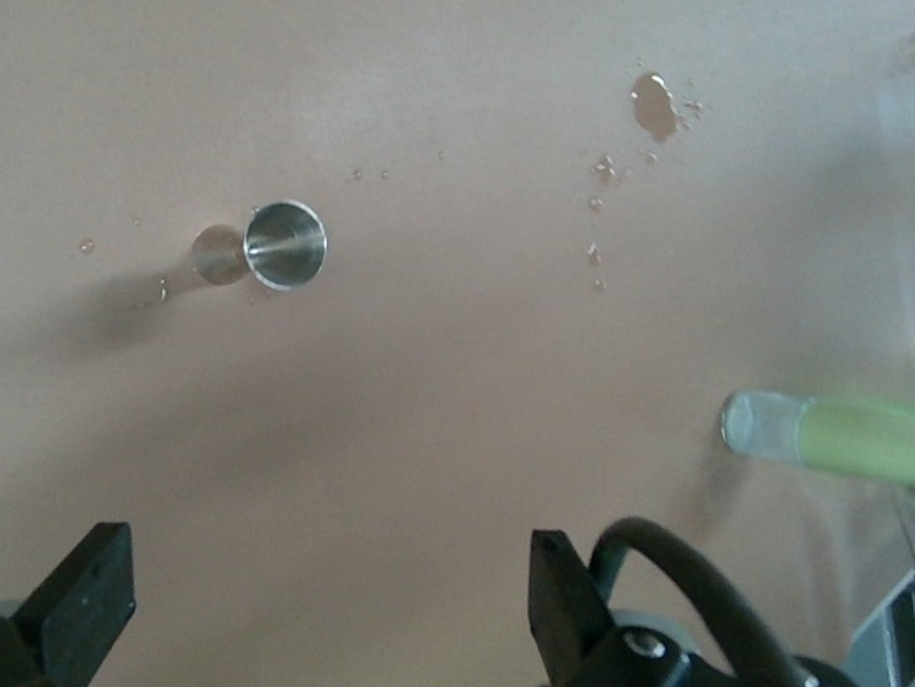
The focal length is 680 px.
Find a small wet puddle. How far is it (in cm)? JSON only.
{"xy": [652, 107], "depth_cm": 68.6}
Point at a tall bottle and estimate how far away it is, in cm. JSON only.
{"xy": [840, 436], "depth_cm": 64.9}
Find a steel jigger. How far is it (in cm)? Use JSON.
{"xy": [268, 247], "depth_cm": 37.8}
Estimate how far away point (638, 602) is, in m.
0.69
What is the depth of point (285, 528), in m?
0.50
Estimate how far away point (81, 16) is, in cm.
41.9
